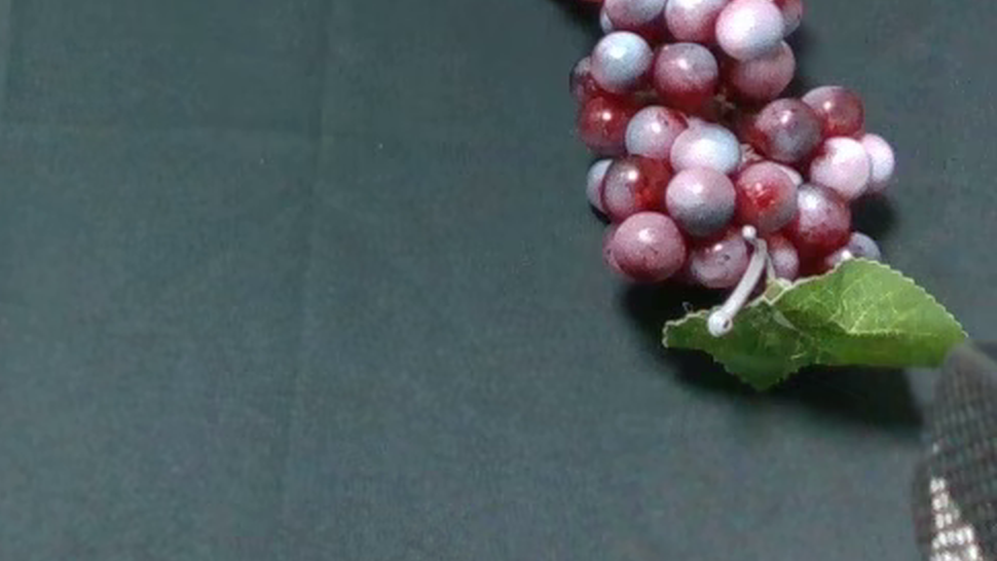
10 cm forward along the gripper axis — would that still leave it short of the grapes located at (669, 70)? yes
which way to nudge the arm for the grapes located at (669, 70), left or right right
